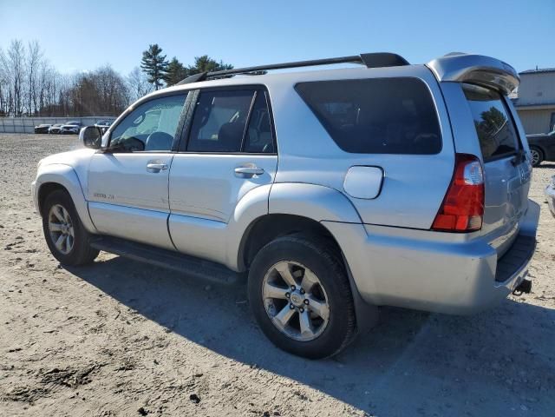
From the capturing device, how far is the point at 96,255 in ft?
16.0

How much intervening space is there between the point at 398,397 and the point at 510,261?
115 centimetres

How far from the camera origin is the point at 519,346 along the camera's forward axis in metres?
3.23

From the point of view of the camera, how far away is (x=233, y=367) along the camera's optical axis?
3.01 meters

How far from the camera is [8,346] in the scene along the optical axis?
10.6 ft

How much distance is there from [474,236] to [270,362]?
155 cm

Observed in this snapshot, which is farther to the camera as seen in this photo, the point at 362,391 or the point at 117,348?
the point at 117,348

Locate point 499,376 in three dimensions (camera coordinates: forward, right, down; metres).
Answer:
(2.86, 1.41, 1.06)

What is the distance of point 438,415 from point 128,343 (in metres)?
2.14

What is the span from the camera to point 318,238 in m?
2.98

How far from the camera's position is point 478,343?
10.7 feet

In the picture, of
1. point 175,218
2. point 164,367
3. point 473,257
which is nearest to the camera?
point 473,257

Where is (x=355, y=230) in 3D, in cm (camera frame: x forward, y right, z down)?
(269, 47, 13)

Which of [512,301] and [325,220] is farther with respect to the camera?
[512,301]

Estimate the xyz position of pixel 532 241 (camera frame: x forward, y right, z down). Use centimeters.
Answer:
(331, 187, 25)

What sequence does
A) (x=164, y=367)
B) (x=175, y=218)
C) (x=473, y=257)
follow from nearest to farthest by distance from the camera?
(x=473, y=257)
(x=164, y=367)
(x=175, y=218)

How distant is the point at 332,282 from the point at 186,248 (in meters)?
1.42

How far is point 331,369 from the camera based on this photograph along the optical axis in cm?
296

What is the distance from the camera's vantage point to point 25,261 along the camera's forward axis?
5109mm

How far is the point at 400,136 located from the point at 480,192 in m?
0.55

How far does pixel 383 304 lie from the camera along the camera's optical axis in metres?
2.80

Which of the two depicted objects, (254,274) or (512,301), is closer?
(254,274)

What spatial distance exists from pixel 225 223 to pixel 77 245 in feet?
7.20
